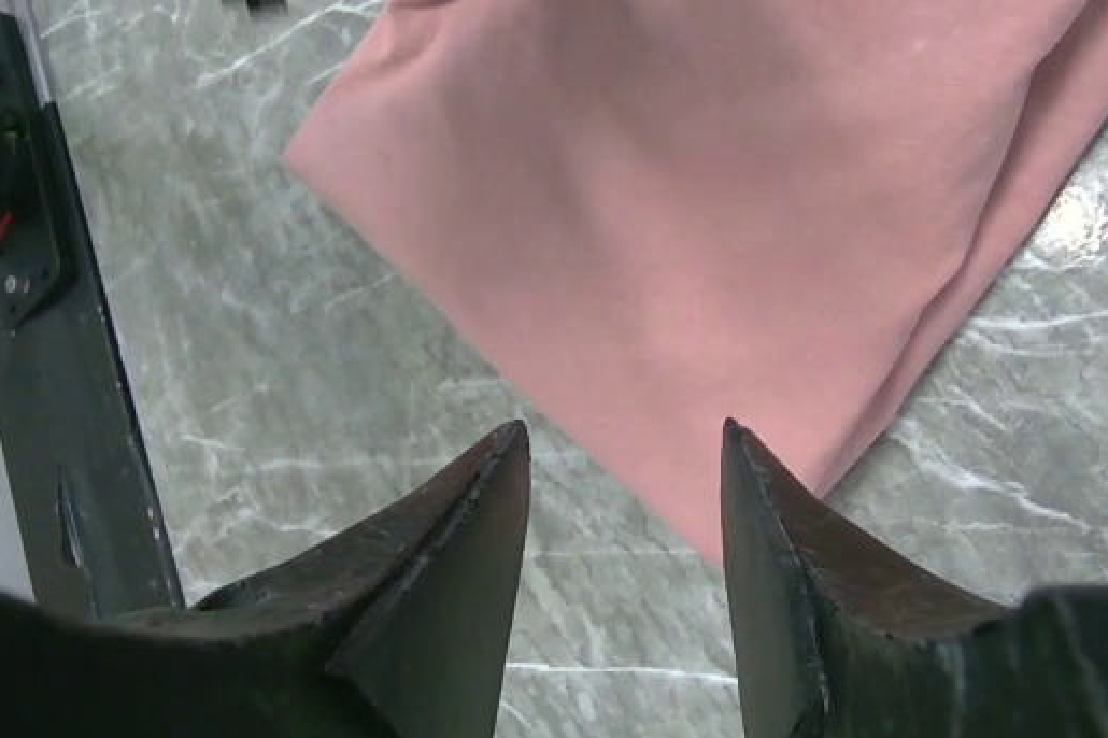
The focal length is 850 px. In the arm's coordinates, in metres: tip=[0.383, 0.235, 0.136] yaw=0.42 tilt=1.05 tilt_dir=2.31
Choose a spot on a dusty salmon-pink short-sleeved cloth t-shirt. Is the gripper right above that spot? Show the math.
Dusty salmon-pink short-sleeved cloth t-shirt: at (708, 108)
Going straight down, the gripper lands at: (815, 434)
Offset right in the image ≈ -0.031 m
Offset up in the image ≈ 0.098 m
Image right, in the arm's axes = (cos(yaw), sin(yaw)) = (cos(0.42), sin(0.42)) = (0.913, 0.408)
Image up, in the arm's axes = (-sin(yaw), cos(yaw)) = (-0.408, 0.913)
Move = offset right × image right + offset up × image up = -0.031 × (0.913, 0.408) + 0.098 × (-0.408, 0.913) = (-0.068, 0.077) m
Target = tip + move = (0.383, 0.235) + (-0.068, 0.077) = (0.315, 0.312) m
Length of the move = √((-0.068)² + 0.077²) = 0.103 m
Lined up (within 0.02 m)? 0.103 ≥ 0.02, so no
